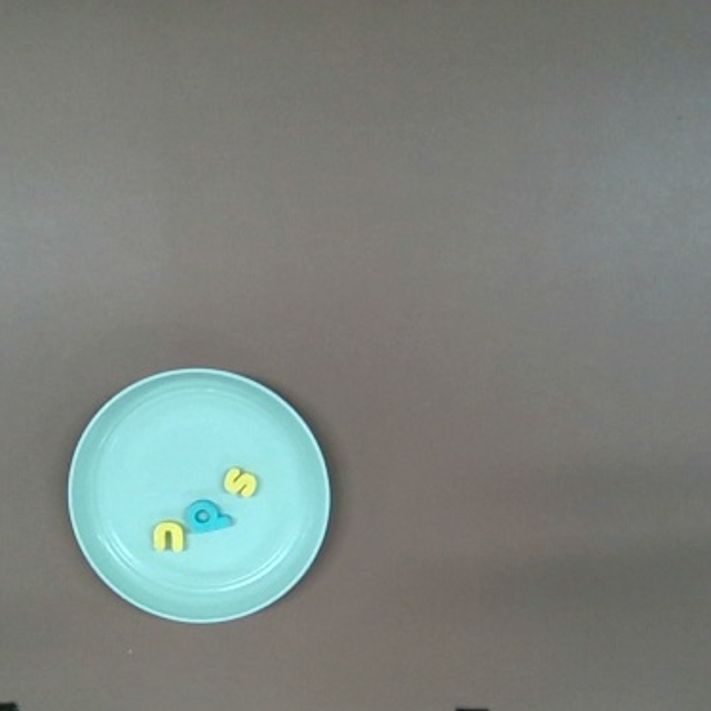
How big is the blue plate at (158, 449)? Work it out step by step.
Physical size ~ 20.0 cm
Edges: (69, 496), (329, 496)
Apparent size = 329 - 69 = 260 px
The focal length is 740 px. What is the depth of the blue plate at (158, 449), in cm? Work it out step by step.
Distance from the camera = focal length * physical size / apparent size = 740 * 20.0 / 260 = 56.9 cm
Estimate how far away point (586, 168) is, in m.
0.534
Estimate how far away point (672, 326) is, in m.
0.553
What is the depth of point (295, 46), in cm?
52.3
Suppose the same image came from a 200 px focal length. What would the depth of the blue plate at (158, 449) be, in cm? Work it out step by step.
Distance from the camera = focal length * physical size / apparent size = 200 * 20.0 / 260 = 15.4 cm
